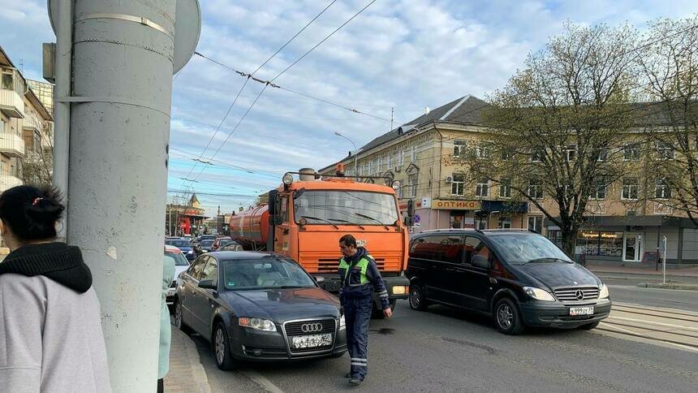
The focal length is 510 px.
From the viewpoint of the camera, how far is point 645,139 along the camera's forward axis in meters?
26.1

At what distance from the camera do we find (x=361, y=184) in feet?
34.3

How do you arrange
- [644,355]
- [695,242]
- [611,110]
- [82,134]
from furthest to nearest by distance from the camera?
[695,242]
[611,110]
[644,355]
[82,134]

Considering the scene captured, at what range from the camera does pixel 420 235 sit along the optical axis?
1208 centimetres

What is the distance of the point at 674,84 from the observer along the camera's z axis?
24.4 m

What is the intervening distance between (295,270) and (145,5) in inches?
235

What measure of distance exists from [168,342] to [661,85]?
28.1 metres

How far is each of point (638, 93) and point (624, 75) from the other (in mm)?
1182

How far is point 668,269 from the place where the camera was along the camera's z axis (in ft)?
117

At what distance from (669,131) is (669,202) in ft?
12.2

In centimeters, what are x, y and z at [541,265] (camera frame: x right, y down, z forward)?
(344, 122, 906)

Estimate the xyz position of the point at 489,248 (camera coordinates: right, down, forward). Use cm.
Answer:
(263, 98, 956)

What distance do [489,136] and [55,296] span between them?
97.9 ft

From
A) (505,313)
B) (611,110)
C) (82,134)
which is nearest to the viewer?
(82,134)

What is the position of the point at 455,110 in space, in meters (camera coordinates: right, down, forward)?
(10.18, -8.17, 48.50)

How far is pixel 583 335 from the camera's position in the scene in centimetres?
857

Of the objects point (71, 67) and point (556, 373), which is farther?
point (556, 373)

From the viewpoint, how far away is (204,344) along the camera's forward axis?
313 inches

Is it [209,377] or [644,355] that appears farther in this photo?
[644,355]

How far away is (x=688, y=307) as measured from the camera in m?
12.7

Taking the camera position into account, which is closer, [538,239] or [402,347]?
[402,347]

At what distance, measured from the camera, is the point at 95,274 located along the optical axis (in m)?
2.22

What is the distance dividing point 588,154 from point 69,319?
29303mm
